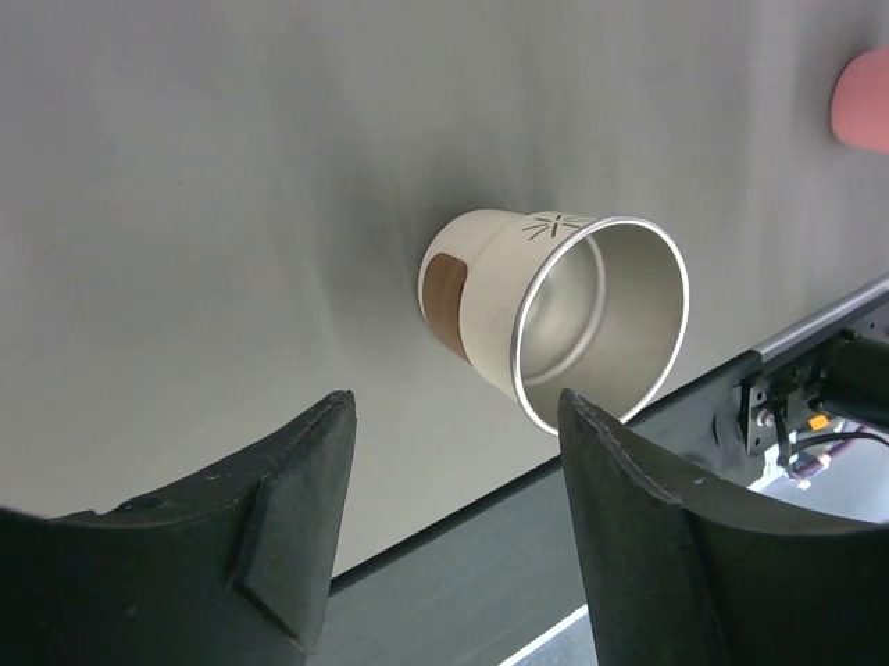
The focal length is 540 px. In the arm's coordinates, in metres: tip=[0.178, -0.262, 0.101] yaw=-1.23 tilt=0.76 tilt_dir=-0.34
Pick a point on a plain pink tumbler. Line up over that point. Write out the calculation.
Plain pink tumbler: pixel (859, 107)
Where the gripper would land: (348, 325)
Error right in the picture: about 0.315 m
Error up in the picture: about 0.093 m
Picture right, in the arm's axes = (cos(yaw), sin(yaw)) = (cos(-1.23), sin(-1.23)) = (0.334, -0.942)
Picture up, in the arm's axes = (-sin(yaw), cos(yaw)) = (0.942, 0.334)
Move = error right * picture right + error up * picture up = 0.315 * (0.334, -0.942) + 0.093 * (0.942, 0.334) = (0.193, -0.266) m
New position = tip + move = (0.178, -0.262) + (0.193, -0.266) = (0.371, -0.528) m
Length of the move = sqrt(0.193^2 + (-0.266)^2) = 0.329 m
Lined up to begin with (within 0.02 m)? 0.329 >= 0.02, so no
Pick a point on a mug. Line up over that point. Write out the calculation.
Mug: pixel (553, 301)
Where the gripper would land: (348, 325)
Error right in the picture: about 0.084 m
Error up in the picture: about 0.005 m
Picture right, in the arm's axes = (cos(yaw), sin(yaw)) = (cos(-1.23), sin(-1.23)) = (0.334, -0.942)
Picture up, in the arm's axes = (-sin(yaw), cos(yaw)) = (0.942, 0.334)
Move = error right * picture right + error up * picture up = 0.084 * (0.334, -0.942) + 0.005 * (0.942, 0.334) = (0.033, -0.077) m
New position = tip + move = (0.178, -0.262) + (0.033, -0.077) = (0.211, -0.339) m
Length of the move = sqrt(0.033^2 + (-0.077)^2) = 0.084 m
Lined up to begin with (within 0.02 m)? 0.084 >= 0.02, so no
